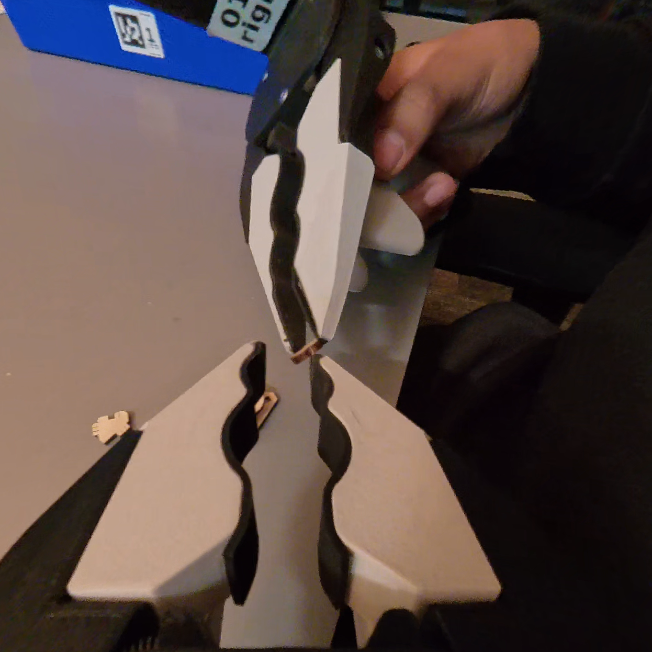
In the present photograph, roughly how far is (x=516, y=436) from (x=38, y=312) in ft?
0.821

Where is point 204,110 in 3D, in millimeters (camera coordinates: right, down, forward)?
(-102, -169, 372)

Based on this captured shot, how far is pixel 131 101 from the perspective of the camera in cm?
37.5

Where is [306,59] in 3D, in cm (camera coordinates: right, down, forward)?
(-0.9, -10.3, 18.9)

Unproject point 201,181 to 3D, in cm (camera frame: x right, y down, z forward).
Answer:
(-9.0, -9.7, 31.3)

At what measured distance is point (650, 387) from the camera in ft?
0.469

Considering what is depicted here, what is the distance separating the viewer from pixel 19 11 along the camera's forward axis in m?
0.396

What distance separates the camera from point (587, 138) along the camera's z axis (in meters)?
0.261

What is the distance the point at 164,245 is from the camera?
10.57 inches

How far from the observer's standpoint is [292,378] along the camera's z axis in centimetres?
21.2

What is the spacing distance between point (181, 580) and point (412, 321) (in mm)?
201

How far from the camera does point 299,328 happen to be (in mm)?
159

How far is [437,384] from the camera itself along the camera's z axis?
277mm

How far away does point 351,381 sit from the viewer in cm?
11.5
